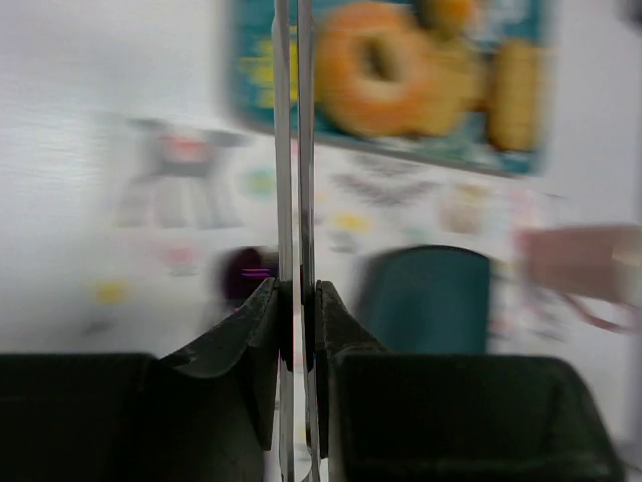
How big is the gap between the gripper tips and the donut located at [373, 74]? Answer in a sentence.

I'd put it at 0.21m.

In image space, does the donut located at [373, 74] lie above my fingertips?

Yes.

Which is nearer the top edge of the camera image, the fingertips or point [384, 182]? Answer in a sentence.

Point [384, 182] is closer to the top edge than the fingertips.

